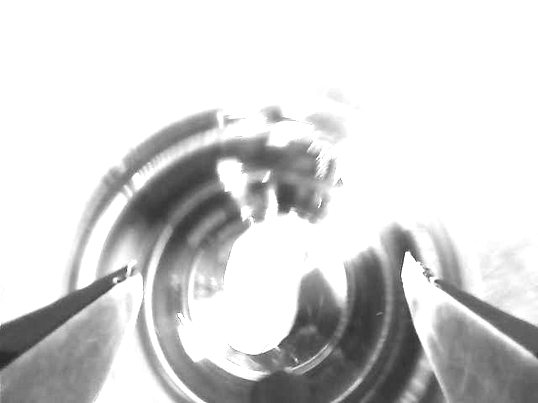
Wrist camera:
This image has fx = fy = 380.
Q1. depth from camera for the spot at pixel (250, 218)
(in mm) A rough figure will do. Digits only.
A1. 322

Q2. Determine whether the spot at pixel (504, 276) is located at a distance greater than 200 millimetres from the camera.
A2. Yes

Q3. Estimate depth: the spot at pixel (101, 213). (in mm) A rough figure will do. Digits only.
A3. 239

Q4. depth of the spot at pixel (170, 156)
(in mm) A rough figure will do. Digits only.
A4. 248

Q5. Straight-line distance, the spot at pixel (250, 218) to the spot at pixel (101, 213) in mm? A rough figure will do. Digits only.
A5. 121

